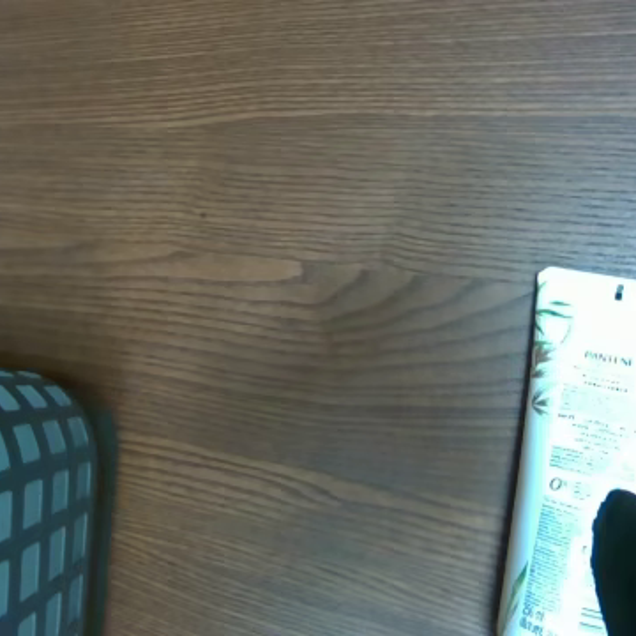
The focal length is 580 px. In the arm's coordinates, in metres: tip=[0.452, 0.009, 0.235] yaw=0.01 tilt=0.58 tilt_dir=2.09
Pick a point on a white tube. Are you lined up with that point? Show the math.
White tube: pixel (620, 325)
Where the gripper would land: (412, 399)
Offset right in the picture ≈ 0.103 m
Offset up in the picture ≈ 0.041 m
Picture right, in the arm's axes = (cos(yaw), sin(yaw)) = (cos(0.01), sin(0.01)) = (1.000, 0.010)
Picture up, in the arm's axes = (-sin(yaw), cos(yaw)) = (-0.010, 1.000)
Move = offset right × picture right + offset up × picture up = 0.103 × (1.000, 0.010) + 0.041 × (-0.010, 1.000) = (0.103, 0.042) m
Goal = tip + move = (0.452, 0.009) + (0.103, 0.042) = (0.555, 0.051) m
Distance to move = √(0.103² + 0.042²) = 0.111 m
Lined up (within 0.02 m)? 0.111 ≥ 0.02, so no
